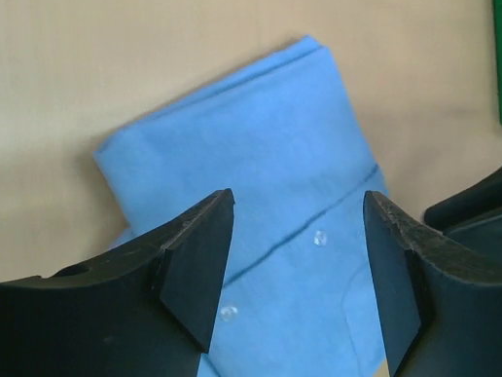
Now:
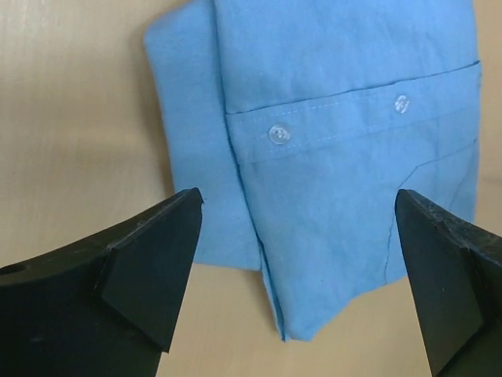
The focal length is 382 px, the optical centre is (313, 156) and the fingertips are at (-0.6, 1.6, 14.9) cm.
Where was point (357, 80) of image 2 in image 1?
[276, 237]
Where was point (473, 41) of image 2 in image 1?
[365, 158]
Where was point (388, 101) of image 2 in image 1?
[308, 241]
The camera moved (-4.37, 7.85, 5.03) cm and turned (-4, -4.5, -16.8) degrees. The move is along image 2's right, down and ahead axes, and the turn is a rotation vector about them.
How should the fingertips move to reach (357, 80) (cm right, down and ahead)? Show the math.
Match in image 1: (276, 237)
Lens distortion: small
Without the rotation = (276, 237) rotated by (4, 4.5, 16.8) degrees = (288, 200)
Shift in y = 200 - 80 = 120 px
Pixels from centre = 200 - 156 = 44 px
Depth = (focal length * move down - pixels from centre * move ahead) / shift = (382 * 7.85 - 44 * 5.03) / 120 = (2998.7 - 221.32) / 120 = 2777.38 / 120 = 23.1 cm
Right of the camera = (x - centre x) * depth / focal length = (357 - 313) * 23.1 / 382 = 2.7 cm
Down from the camera = (y - centre y) * depth / focal length = (80 - 156) * 23.1 / 382 = -4.6 cm
Offset = (right, down, depth) - fingertips = (2.7, -4.6, 23.1) - (-0.6, 1.6, 14.9) = (3.3, -6.2, 8.2) cm
Is that point where the fingertips would close? no
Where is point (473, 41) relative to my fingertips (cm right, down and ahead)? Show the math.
Match in image 1: (365, 158)
Lens distortion: small
Without the rotation = (365, 158) rotated by (4, 4.5, 16.8) degrees = (397, 151)
Shift in y = 151 - 41 = 110 px
Pixels from centre = 151 - 156 = -5 px
Depth = (focal length * move down - pixels from centre * move ahead) / shift = (382 * 7.85 - (-5) * 5.03) / 110 = (2998.7 - (-25.15)) / 110 = 3023.85 / 110 = 27.5 cm
Right of the camera = (x - centre x) * depth / focal length = (473 - 313) * 27.5 / 382 = 11.5 cm
Down from the camera = (y - centre y) * depth / focal length = (41 - 156) * 27.5 / 382 = -8.3 cm
Offset = (right, down, depth) - fingertips = (11.5, -8.3, 27.5) - (-0.6, 1.6, 14.9) = (12.1, -9.9, 12.6) cm
Is that point where the fingertips would close? no
